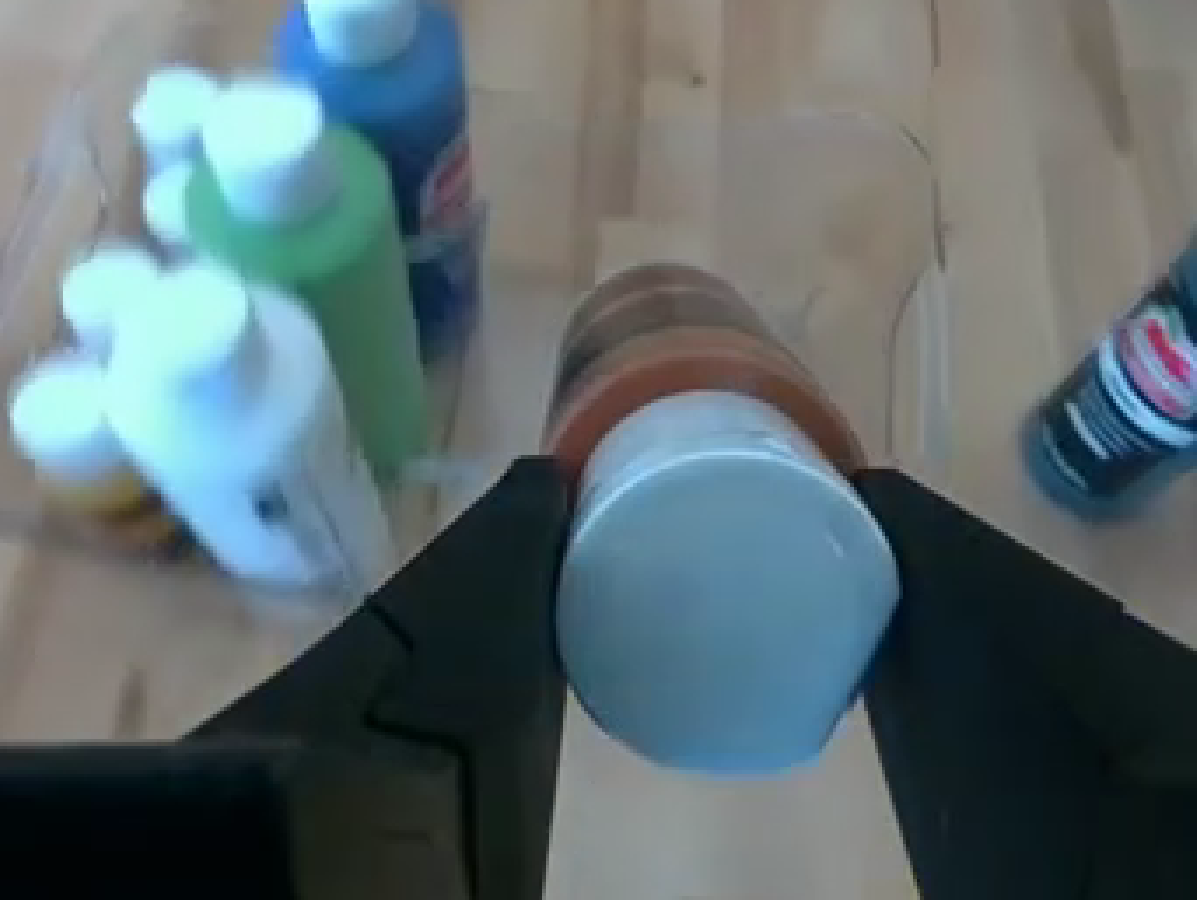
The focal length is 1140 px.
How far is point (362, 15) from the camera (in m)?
0.275
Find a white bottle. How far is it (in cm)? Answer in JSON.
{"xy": [225, 407], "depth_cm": 23.5}
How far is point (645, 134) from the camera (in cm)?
46.6
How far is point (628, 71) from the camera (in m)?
0.481
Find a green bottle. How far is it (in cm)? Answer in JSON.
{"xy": [295, 222], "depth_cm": 26.5}
